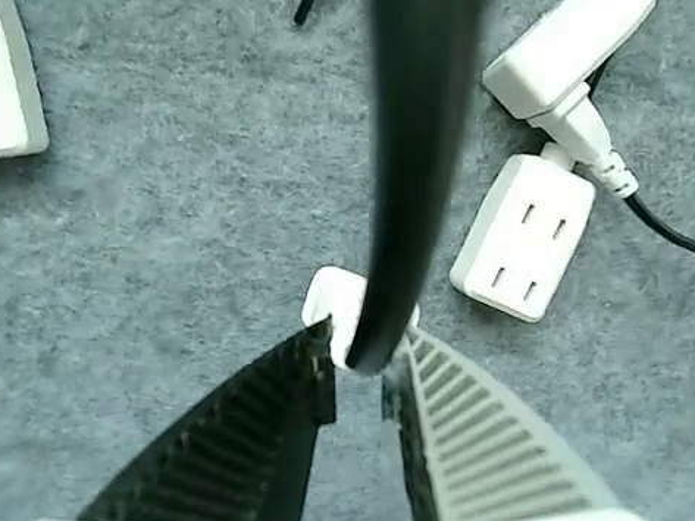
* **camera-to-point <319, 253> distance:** 222 millimeters
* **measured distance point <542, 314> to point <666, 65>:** 94 millimeters
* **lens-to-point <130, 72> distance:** 206 millimeters
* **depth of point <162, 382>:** 227 millimeters
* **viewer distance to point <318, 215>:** 219 millimeters
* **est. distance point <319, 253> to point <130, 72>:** 81 millimeters
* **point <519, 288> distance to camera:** 209 millimeters
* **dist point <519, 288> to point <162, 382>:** 122 millimeters
